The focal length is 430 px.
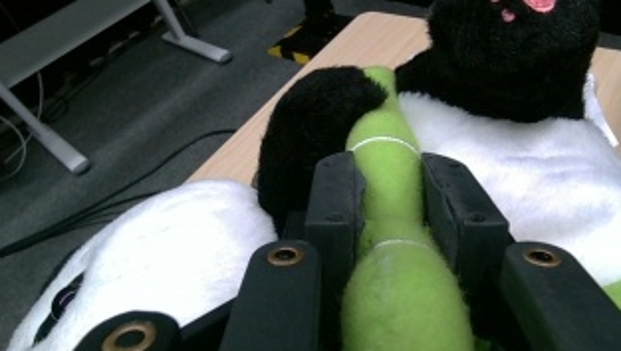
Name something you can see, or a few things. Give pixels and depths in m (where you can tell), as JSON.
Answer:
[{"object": "pink-soled black paw", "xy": [514, 24]}, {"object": "green bamboo stalk", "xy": [387, 177], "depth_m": 0.102}]

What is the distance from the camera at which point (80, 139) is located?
6.154 ft

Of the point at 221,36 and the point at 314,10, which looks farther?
the point at 221,36

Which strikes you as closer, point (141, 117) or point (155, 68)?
point (141, 117)

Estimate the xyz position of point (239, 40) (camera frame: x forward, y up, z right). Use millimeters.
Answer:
(2097, 652, -339)

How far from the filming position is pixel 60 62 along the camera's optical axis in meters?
2.17

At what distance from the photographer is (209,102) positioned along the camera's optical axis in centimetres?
182.1

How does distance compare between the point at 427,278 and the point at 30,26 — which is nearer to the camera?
the point at 427,278

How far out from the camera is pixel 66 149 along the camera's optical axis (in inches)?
69.72

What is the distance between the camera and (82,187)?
165.8 cm

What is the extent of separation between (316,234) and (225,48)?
213.4 centimetres

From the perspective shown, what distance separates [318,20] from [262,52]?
313 millimetres

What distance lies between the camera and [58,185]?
1707 millimetres

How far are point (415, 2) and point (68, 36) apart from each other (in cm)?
144.8

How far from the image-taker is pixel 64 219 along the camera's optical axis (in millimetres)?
1567

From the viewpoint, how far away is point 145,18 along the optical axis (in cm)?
241.3

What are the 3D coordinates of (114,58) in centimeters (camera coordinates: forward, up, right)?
(230.1, 60.7, -100.9)

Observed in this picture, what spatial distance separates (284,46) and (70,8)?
89.3 centimetres
